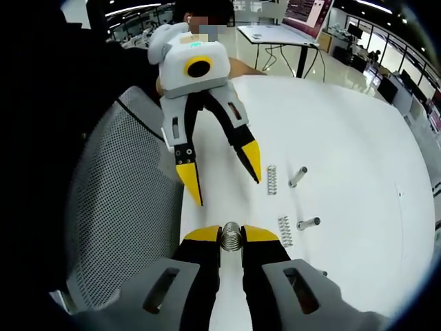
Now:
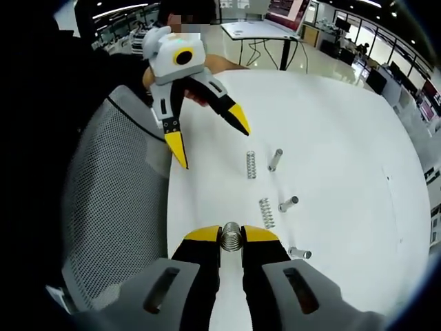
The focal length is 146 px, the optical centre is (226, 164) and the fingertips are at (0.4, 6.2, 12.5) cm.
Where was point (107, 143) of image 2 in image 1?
[117, 150]
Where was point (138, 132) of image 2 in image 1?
[151, 139]
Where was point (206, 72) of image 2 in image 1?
[229, 86]
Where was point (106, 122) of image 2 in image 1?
[116, 127]
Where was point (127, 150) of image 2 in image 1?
[139, 159]
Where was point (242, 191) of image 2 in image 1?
[262, 207]
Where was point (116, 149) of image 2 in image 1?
[127, 157]
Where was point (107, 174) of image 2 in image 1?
[115, 182]
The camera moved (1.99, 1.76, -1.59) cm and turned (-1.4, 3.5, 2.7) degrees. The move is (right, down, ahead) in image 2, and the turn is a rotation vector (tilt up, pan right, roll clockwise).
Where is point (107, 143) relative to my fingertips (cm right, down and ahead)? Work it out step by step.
In image 1: (117, 150)
Lens distortion: too large to triangulate
Depth ≈ 18.1 cm
Right of the camera ≈ -19.5 cm
Down from the camera ≈ -3.4 cm
From the fingertips = (right, down, depth) - fingertips = (-19.5, -3.4, 18.1) - (0.4, 6.2, 12.5) = (-19.9, -9.6, 5.6) cm
Between the fingers? no
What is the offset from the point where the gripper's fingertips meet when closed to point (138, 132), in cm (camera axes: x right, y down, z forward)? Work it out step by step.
In image 1: (151, 139)
Lens distortion: too large to triangulate
Depth ≈ 24.5 cm
Right of the camera ≈ -17.1 cm
Down from the camera ≈ -6.1 cm
From the fingertips = (right, down, depth) - fingertips = (-17.1, -6.1, 24.5) - (0.4, 6.2, 12.5) = (-17.5, -12.3, 12.0) cm
Between the fingers? no
